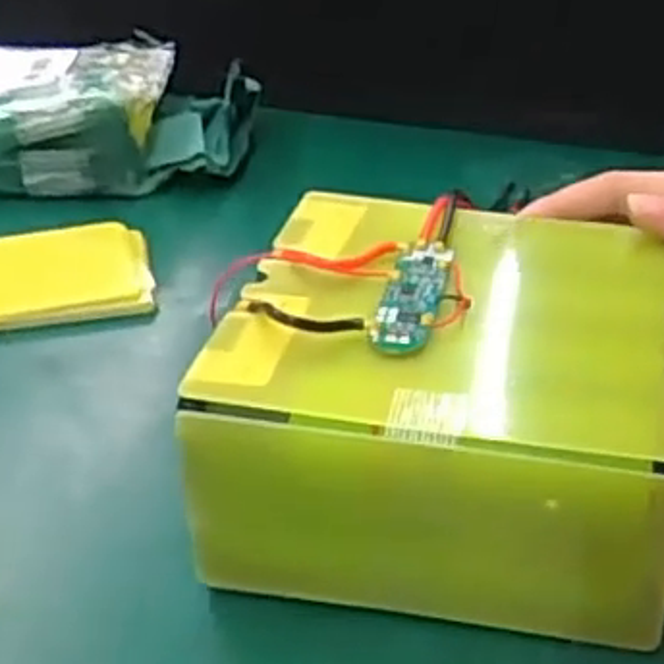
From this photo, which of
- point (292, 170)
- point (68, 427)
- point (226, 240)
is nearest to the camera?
point (68, 427)

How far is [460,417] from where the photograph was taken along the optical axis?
306mm

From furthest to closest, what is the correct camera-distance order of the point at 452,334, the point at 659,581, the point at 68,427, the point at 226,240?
the point at 226,240
the point at 68,427
the point at 452,334
the point at 659,581

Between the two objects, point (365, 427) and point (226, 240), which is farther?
point (226, 240)

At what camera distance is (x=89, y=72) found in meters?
0.599

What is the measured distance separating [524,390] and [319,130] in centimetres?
39.8

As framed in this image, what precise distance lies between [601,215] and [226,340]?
0.154m

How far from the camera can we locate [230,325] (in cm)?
34.9

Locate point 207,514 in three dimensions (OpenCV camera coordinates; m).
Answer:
(-0.036, 0.054, 0.334)

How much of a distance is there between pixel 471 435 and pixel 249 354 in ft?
0.242

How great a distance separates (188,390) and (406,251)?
0.322 feet

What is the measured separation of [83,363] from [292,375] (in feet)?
0.582

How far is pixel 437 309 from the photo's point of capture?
0.351 meters

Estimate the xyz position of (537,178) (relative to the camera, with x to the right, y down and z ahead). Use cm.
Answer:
(11.0, -8.2, 59.7)

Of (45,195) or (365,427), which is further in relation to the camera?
(45,195)

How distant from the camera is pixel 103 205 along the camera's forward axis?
1.901ft

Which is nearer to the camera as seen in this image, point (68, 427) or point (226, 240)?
point (68, 427)

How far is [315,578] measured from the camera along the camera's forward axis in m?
0.342

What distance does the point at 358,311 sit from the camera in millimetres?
362

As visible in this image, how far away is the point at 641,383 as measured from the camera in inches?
12.50

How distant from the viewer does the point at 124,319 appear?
1.632 feet

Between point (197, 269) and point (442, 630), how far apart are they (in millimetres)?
264

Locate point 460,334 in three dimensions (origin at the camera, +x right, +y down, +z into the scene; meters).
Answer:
(0.039, 0.001, 0.339)
